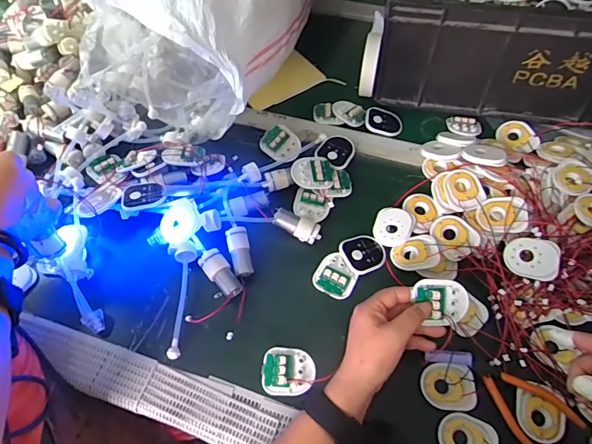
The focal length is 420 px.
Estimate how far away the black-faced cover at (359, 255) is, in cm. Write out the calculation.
Edge pixels: (346, 264), (382, 246)
Actual size: about 5.1 cm
Size in the image = sqrt((382 - 346)^2 + (264 - 246)^2) = 40 px
Distance from the camera = focal length * actual size / size in the image = 420 * 5.1 / 40 = 53.5 cm
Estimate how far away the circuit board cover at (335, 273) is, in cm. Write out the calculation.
Edge pixels: (340, 253), (318, 290)
Actual size: about 5.4 cm
Size in the image = sqrt((340 - 318)^2 + (290 - 253)^2) = 43 px
Distance from the camera = focal length * actual size / size in the image = 420 * 5.4 / 43 = 52.7 cm
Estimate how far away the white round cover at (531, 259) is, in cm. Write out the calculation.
Edge pixels: (503, 259), (560, 259)
Actual size: about 6.9 cm
Size in the image = 560 - 503 = 57 px
Distance from the camera = focal length * actual size / size in the image = 420 * 6.9 / 57 = 50.8 cm
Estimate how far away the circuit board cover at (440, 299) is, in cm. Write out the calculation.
Edge pixels: (411, 299), (469, 299)
Actual size: about 6.0 cm
Size in the image = 469 - 411 = 58 px
Distance from the camera = focal length * actual size / size in the image = 420 * 6.0 / 58 = 43.4 cm
